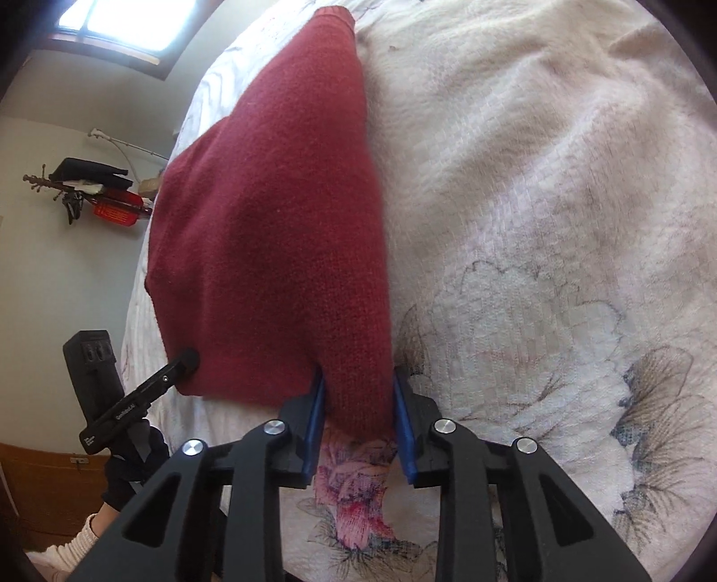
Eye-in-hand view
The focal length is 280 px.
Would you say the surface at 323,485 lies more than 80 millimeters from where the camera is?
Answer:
Yep.
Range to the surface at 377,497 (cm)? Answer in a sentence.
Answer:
The estimated depth of the surface at 377,497 from the camera is 10.4 centimeters.
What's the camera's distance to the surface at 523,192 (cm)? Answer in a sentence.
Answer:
From where the picture was taken, the surface at 523,192 is about 7.9 centimeters away.
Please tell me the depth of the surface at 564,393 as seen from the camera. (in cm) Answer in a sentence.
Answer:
The surface at 564,393 appears at a camera distance of 6.7 centimeters.
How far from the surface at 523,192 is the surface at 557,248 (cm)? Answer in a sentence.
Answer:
The real-world distance between the surface at 557,248 and the surface at 523,192 is approximately 2.3 centimeters.
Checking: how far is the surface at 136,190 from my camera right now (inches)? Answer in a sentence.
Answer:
The camera sees the surface at 136,190 at a depth of 69.8 inches.
